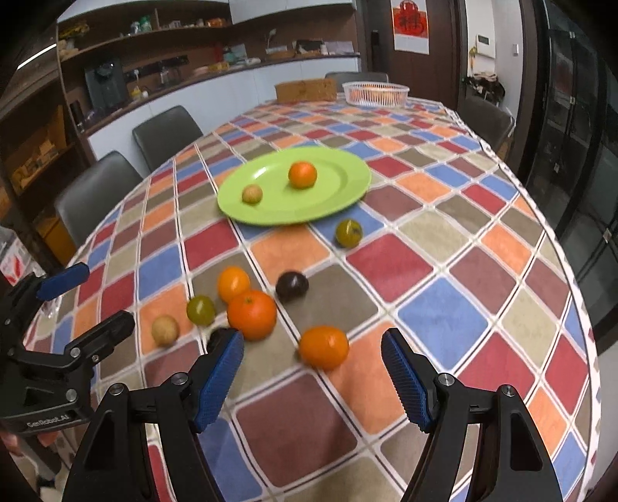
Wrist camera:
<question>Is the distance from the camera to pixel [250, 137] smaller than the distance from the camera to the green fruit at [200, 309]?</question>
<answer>No</answer>
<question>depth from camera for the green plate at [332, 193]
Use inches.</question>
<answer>11.9 in</answer>
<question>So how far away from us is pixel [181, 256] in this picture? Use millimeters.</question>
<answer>264 mm</answer>
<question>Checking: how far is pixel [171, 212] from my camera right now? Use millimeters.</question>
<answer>341 mm</answer>
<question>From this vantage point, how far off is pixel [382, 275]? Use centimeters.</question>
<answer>21.5 cm</answer>
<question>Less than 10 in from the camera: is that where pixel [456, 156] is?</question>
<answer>No</answer>
